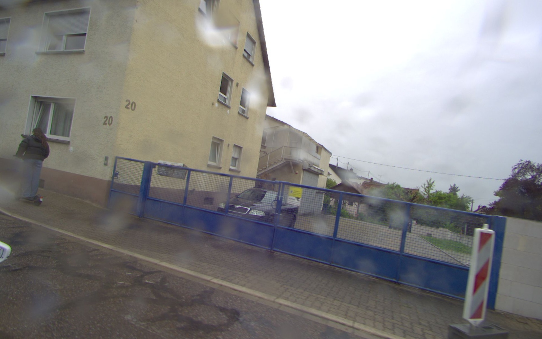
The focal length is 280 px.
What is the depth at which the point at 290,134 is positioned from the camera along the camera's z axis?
957 inches

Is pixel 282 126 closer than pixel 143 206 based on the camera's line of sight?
No

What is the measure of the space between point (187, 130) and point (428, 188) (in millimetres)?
41570

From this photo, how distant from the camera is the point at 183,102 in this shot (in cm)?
1057

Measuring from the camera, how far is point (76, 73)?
9.00m

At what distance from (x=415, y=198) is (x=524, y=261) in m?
33.7

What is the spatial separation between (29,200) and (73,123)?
294cm

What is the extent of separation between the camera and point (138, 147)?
8972mm

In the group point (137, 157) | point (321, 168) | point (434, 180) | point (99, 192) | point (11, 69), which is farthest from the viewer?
point (434, 180)

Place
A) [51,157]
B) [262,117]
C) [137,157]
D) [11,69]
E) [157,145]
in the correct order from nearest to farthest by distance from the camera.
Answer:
[51,157] → [137,157] → [157,145] → [11,69] → [262,117]

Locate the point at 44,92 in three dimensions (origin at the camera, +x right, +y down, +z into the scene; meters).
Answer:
(-7.84, -2.79, 9.57)

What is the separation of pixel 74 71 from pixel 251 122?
8543 millimetres

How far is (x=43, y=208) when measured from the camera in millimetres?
6888

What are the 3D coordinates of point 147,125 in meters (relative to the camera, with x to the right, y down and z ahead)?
(-4.10, -1.64, 9.19)

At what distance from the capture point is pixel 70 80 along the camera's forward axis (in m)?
9.10

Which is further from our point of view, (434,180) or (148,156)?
(434,180)

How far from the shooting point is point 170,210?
741 centimetres

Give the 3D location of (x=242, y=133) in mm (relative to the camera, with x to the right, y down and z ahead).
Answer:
(-1590, -2280, 15097)

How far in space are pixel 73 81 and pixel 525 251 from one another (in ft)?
40.2

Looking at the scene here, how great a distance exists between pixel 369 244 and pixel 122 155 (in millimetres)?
9719

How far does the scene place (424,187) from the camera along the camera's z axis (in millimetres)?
42301

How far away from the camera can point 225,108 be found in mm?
13301

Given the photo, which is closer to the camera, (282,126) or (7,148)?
(7,148)
